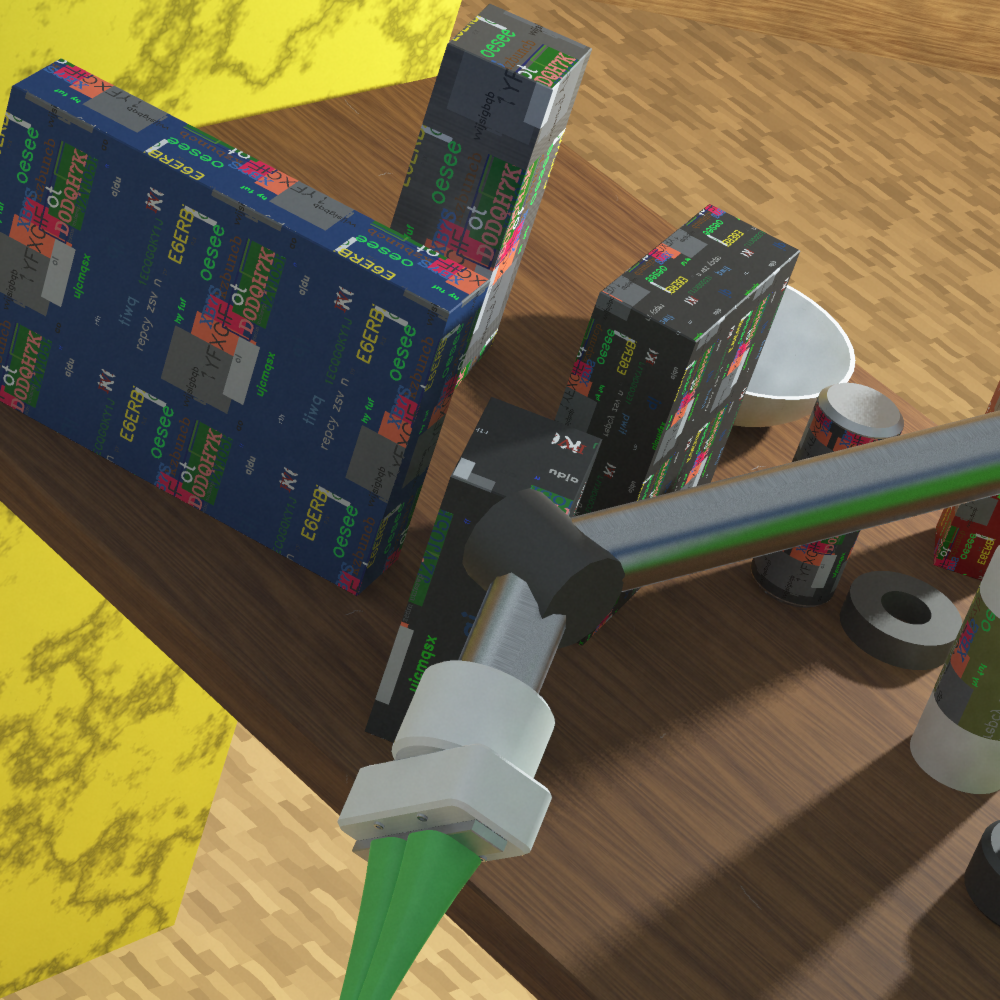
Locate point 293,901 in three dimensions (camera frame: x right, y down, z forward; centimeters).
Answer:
(-18.3, 35.6, 314.0)

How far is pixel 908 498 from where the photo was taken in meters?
1.700

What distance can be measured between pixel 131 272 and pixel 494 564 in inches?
16.69

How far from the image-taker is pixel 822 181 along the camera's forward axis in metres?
4.566

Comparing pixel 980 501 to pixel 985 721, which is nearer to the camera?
pixel 985 721

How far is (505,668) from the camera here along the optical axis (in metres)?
1.609

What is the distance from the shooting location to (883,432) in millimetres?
2050

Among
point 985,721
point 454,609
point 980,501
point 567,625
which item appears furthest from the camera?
point 980,501

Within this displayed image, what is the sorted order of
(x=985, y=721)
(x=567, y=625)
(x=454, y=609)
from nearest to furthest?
1. (x=567, y=625)
2. (x=454, y=609)
3. (x=985, y=721)

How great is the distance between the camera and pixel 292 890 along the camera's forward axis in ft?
10.340

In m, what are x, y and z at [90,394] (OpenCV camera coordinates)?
(-0.235, -0.060, 2.026)

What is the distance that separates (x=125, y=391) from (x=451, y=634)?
0.278m

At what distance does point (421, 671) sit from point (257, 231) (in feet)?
0.852

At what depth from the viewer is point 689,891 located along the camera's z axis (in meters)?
1.872

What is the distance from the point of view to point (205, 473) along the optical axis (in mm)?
2013

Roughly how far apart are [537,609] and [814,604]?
0.522 meters

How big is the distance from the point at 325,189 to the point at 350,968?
904mm

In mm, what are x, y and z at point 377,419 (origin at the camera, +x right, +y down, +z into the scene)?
(-67, -44, 1945)

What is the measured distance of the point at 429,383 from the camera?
75.80 inches

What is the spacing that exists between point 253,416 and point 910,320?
8.009 feet

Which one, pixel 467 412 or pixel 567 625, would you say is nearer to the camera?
pixel 567 625

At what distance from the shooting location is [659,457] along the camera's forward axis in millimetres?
1965
